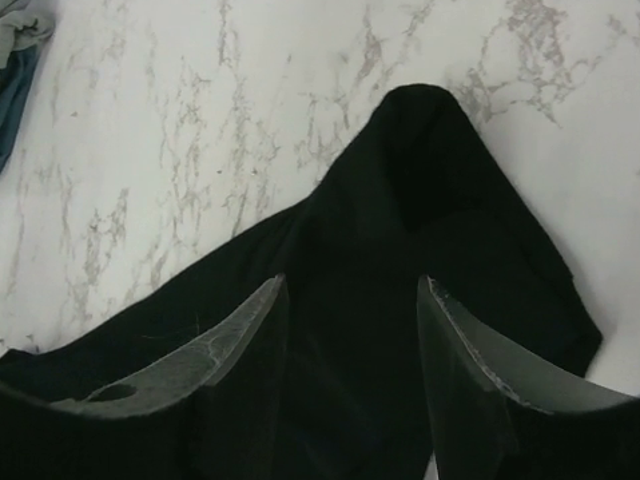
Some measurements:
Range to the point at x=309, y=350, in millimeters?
The point at x=309, y=350 sits about 292 mm away.
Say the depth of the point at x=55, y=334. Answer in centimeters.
About 50.5 cm from the camera.
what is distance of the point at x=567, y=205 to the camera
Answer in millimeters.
Its depth is about 228 mm.
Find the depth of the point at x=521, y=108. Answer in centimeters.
I'd say 24.9 cm.
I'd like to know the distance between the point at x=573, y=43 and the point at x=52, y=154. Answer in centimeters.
It's about 52.6 cm.
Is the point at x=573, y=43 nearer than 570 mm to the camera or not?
yes
